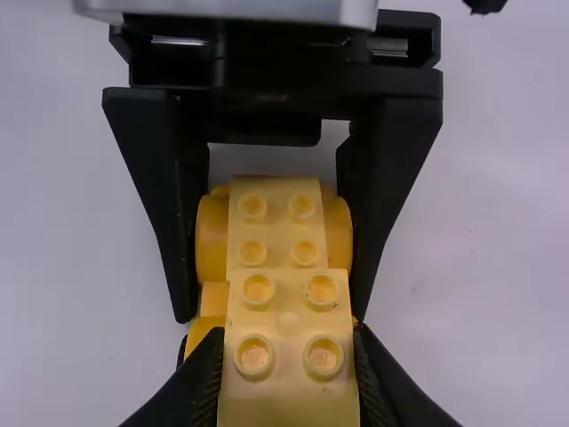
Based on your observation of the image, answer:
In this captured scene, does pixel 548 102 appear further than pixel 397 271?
Yes

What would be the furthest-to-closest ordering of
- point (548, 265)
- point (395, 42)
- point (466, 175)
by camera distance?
1. point (466, 175)
2. point (548, 265)
3. point (395, 42)

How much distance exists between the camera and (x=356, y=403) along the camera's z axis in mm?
78

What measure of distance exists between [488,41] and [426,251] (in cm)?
18.5

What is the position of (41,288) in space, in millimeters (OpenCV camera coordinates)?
(-98, 28, 138)

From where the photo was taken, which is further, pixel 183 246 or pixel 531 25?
pixel 531 25

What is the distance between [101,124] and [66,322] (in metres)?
0.10

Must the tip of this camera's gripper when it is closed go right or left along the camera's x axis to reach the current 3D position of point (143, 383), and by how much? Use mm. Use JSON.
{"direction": "left", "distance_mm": 52}

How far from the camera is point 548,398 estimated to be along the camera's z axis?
0.432 feet

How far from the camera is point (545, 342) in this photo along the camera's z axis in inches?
5.60

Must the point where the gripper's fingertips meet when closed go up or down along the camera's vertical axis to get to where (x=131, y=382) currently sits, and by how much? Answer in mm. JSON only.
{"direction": "down", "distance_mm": 24}

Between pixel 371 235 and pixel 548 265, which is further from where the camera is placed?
pixel 548 265

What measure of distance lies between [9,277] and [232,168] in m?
0.10

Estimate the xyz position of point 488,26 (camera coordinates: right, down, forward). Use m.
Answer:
(0.150, -0.142, 0.256)

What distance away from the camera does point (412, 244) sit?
16.1 cm

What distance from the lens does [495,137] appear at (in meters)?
0.20

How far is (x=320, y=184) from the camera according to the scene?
0.348ft

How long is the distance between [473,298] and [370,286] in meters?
0.06

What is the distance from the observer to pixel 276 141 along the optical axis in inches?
5.32

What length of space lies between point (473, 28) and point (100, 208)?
27.7cm

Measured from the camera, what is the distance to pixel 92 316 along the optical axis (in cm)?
13.4

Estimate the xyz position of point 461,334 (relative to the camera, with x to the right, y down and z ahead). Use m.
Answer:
(0.072, 0.048, 0.141)

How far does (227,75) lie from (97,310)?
10.4 centimetres

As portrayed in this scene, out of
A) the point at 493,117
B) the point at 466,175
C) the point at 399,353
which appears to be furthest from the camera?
the point at 493,117

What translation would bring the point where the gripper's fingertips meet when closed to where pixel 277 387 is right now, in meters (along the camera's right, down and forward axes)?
(-0.002, 0.004, -0.016)

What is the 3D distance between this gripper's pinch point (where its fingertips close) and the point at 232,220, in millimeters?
38

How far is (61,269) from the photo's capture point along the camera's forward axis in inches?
5.60
